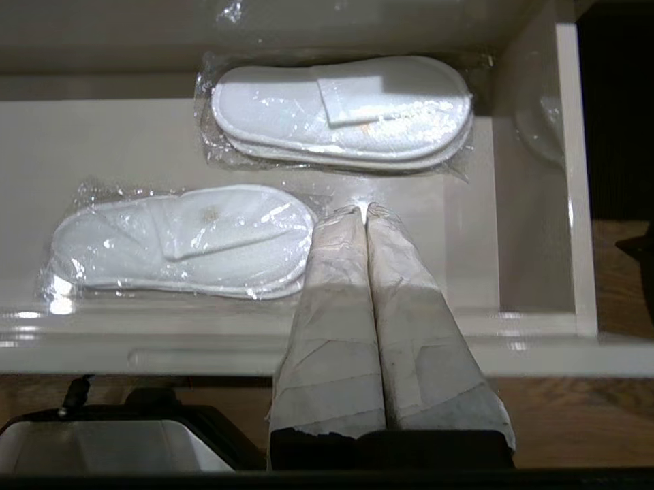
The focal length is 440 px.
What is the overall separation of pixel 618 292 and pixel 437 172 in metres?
0.582

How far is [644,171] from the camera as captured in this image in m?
0.838

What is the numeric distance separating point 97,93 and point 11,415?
70.7 cm

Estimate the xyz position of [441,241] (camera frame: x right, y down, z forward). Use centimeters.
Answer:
(11.8, -0.3, 44.8)

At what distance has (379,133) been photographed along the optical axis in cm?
42.6

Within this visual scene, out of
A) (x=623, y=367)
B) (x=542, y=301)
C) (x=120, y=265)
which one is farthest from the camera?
(x=120, y=265)

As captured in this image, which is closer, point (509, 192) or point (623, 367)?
point (623, 367)

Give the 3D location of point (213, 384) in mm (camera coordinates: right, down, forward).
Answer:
(-215, 266, 827)

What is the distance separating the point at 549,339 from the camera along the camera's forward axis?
26.6 centimetres

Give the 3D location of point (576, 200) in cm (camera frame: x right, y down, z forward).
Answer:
(17.5, -3.1, 30.4)

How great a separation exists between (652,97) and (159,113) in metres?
0.929

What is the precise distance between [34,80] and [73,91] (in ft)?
0.162

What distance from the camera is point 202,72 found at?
44.6 centimetres

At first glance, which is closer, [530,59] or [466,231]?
[530,59]

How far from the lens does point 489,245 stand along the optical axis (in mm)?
445

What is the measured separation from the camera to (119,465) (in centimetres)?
56.5

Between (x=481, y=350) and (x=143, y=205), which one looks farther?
(x=143, y=205)

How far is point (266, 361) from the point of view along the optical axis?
0.249 m

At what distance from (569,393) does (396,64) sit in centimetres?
70.6

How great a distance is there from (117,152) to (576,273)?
45.6cm

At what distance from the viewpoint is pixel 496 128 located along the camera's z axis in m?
0.443

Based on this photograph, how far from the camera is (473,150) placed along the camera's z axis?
17.76 inches

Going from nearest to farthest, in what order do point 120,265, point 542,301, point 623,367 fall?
point 623,367 → point 542,301 → point 120,265
